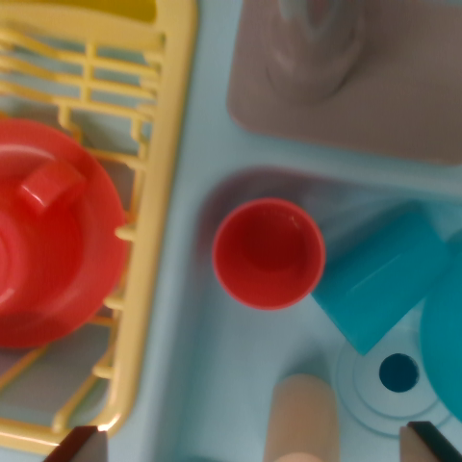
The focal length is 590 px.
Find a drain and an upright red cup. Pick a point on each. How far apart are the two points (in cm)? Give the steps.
Drain: pixel (398, 372), depth ~ 27.6 cm
Upright red cup: pixel (269, 253), depth ~ 26.8 cm
Offset across the image ~ 8.3 cm
Depth offset = 27.6 - 26.8 = 0.8 cm
Straight-line distance = sqrt(offset across the image**2 + depth offset**2) = sqrt(8.3**2 + 0.8**2) = 8.3 cm
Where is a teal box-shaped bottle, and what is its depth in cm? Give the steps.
Position in the image: (379, 277)
Edges: (333, 321), (433, 227)
Size in the image = sqrt((433 - 333)**2 + (321 - 227)**2) = 137 px
Actual size ~ 5.7 cm
Distance = focal length * actual size / size in the image = 590 * 5.7 / 137 = 24.5 cm
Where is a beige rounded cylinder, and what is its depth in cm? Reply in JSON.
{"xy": [300, 423], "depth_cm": 22.2}
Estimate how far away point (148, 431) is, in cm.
21.6
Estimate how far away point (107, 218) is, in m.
0.251
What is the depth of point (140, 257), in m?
0.203
